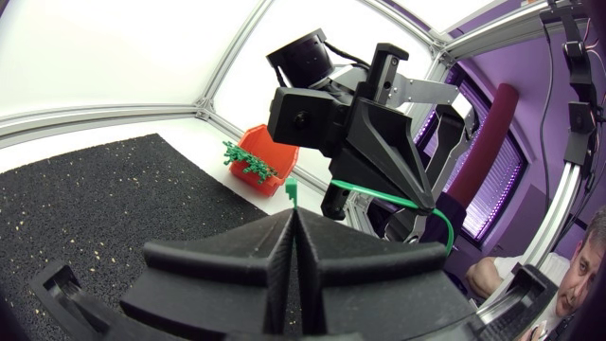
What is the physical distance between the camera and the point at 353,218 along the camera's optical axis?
67.1 cm

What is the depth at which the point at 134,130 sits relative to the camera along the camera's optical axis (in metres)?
0.423

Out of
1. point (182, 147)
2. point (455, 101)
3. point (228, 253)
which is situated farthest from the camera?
point (182, 147)

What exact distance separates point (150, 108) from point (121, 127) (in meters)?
0.120

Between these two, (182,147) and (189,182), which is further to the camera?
(182,147)

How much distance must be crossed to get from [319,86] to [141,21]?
442 mm

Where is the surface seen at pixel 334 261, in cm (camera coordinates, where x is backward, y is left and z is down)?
(-4.0, -0.8, 2.2)

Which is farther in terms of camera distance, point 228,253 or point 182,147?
point 182,147

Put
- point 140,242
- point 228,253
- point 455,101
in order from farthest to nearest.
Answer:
point 455,101
point 140,242
point 228,253

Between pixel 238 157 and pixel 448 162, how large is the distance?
0.414 metres

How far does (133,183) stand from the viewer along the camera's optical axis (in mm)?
276

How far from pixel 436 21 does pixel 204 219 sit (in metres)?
0.911

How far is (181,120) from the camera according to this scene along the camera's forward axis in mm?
652

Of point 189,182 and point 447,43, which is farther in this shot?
point 447,43

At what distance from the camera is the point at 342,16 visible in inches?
27.31

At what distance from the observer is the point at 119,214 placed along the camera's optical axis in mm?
209

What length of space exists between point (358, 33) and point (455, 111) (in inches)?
21.22

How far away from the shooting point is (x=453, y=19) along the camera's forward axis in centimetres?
46.0

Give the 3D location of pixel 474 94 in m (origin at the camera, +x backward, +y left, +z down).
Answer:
(-2.129, -2.532, -0.847)

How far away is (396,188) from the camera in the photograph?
0.113m

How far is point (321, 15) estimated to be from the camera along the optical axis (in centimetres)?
70.3

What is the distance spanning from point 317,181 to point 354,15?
66.8cm

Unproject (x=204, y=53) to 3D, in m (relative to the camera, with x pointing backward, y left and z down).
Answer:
(-0.637, 0.308, -0.349)
